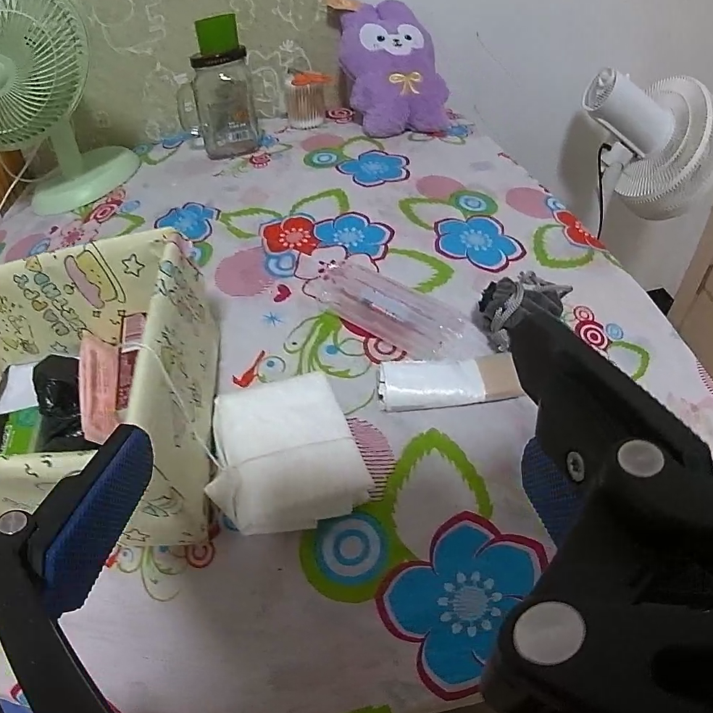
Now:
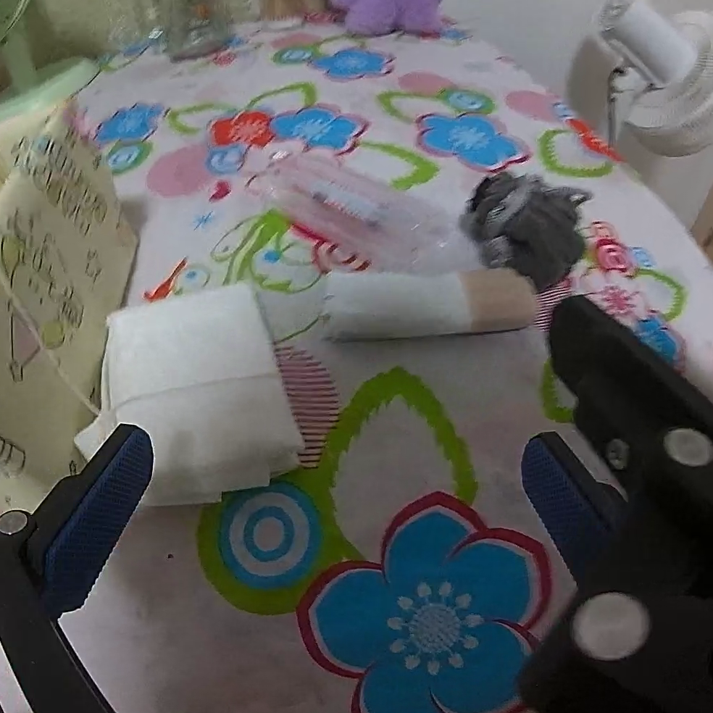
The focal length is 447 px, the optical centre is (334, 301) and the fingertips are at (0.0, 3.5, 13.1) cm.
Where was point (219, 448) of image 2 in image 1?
[313, 490]
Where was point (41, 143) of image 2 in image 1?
[167, 267]
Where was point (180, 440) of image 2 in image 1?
[284, 486]
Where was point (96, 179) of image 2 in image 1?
[198, 290]
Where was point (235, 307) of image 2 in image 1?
[316, 390]
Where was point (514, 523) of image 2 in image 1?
[520, 530]
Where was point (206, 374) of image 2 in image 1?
[301, 439]
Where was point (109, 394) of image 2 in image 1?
[226, 456]
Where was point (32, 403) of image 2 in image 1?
[184, 463]
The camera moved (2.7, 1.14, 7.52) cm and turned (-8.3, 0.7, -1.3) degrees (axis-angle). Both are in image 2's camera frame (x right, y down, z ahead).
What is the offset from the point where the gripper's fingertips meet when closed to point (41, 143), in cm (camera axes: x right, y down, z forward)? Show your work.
Match in image 1: (167, 267)
Lens distortion: too large to triangulate
Depth: about 14.1 cm
Right of the camera: about -11.6 cm
Down from the camera: about -6.3 cm
Offset = (right, down, depth) - fingertips = (-11.6, -6.3, 14.1) - (0.0, 3.5, 13.1) = (-11.6, -9.8, 1.0) cm
Would closing now pinch that exact spot? no
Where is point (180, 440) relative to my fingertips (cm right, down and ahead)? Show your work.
Match in image 1: (284, 486)
Lens distortion: too large to triangulate
Depth: about 14.3 cm
Right of the camera: about -5.4 cm
Down from the camera: about 4.8 cm
Offset = (right, down, depth) - fingertips = (-5.4, 4.8, 14.3) - (0.0, 3.5, 13.1) = (-5.4, 1.3, 1.2) cm
Would closing now pinch that exact spot? no
